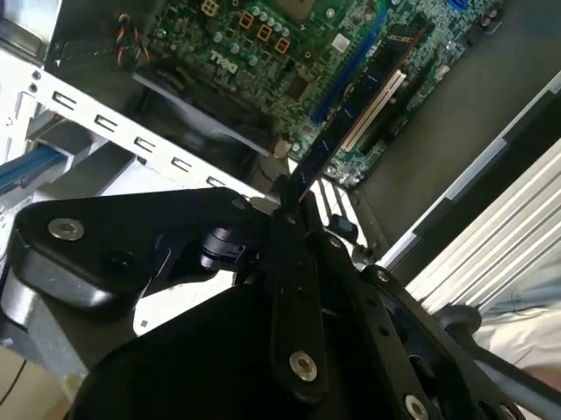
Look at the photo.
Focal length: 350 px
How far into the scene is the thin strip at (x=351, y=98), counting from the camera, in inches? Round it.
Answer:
I'd say 6 inches.
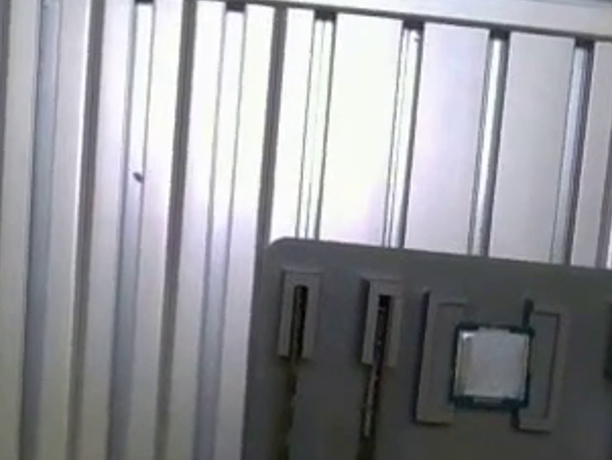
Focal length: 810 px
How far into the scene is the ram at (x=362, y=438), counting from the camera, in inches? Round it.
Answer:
I'd say 14 inches.
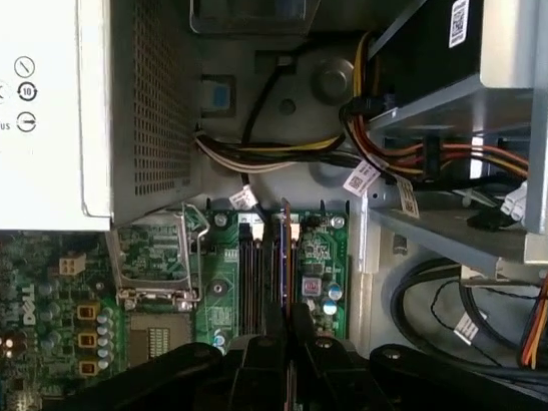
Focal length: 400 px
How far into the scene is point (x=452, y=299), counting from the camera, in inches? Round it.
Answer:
I'd say 11 inches.
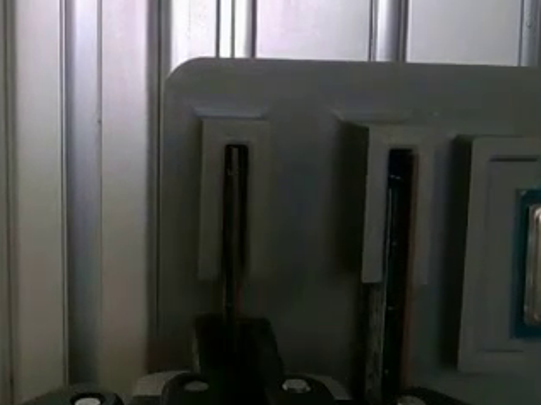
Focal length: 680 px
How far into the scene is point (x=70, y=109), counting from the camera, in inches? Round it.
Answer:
I'd say 7 inches.
